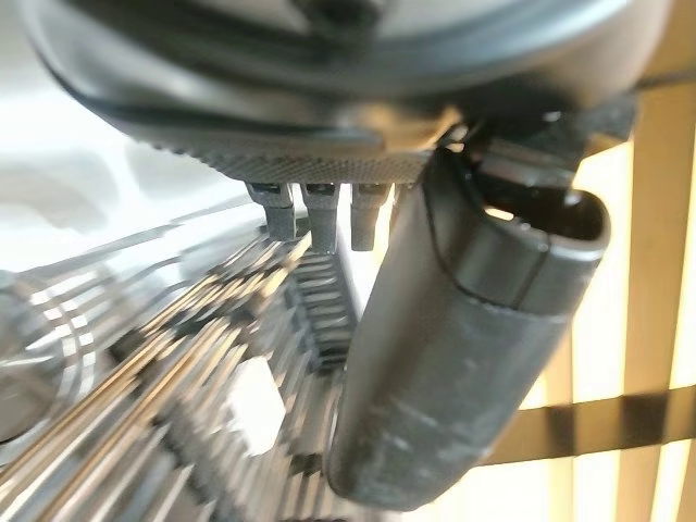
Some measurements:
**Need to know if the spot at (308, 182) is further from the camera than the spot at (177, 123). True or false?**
True.

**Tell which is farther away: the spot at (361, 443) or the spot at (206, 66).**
spot at (361, 443)

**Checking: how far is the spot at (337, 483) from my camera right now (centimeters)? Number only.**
8.2

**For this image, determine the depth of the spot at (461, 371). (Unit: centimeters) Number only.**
5.4

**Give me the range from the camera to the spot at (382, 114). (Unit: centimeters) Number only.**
5.3

